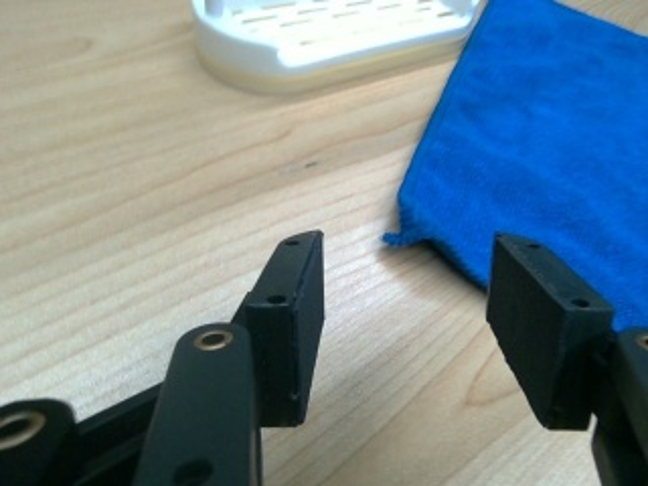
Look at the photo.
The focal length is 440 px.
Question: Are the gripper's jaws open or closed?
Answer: The gripper's jaws are open, with a gap between them.

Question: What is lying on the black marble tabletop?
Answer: The tabletop is light wood grain, not black marble.

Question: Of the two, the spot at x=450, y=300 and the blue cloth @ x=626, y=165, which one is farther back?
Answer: The blue cloth @ x=626, y=165

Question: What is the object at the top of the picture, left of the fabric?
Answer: It is a white plastic tray-like item with slots in it and rounded corners.

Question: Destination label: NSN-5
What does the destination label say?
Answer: It says NSN-5.

